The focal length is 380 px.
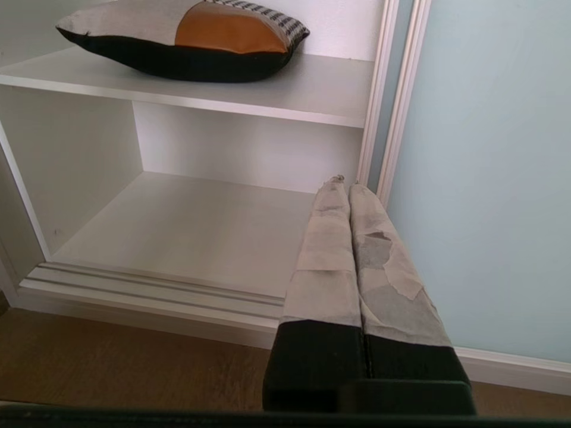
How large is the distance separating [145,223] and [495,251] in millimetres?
860

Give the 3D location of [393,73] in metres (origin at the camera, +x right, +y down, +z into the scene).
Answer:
(0.151, -0.195, 0.523)

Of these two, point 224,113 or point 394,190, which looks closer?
point 394,190

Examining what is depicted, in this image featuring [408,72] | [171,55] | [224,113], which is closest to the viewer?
[408,72]

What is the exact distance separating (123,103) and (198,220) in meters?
0.400

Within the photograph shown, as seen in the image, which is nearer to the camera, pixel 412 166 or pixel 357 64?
pixel 412 166

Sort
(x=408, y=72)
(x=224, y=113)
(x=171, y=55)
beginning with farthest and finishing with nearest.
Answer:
(x=224, y=113)
(x=171, y=55)
(x=408, y=72)

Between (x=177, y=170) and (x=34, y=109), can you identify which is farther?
(x=177, y=170)

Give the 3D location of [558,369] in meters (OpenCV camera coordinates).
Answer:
(0.536, 0.306, 0.711)

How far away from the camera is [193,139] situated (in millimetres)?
1185

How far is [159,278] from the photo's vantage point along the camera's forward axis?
91.5 cm

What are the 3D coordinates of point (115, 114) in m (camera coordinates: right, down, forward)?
(-0.473, -0.278, 1.106)

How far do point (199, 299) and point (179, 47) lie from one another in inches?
20.27

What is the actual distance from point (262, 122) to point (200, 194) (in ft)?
0.956

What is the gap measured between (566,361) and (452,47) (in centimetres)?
64.9

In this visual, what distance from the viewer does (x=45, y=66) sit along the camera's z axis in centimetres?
79.4

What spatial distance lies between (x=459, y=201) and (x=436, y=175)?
0.060 meters

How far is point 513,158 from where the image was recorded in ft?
1.782

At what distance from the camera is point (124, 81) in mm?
736

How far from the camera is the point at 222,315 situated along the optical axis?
833 millimetres

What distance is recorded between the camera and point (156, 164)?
4.140 feet

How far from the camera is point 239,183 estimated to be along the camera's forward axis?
122.0cm

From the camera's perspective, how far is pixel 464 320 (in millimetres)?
717
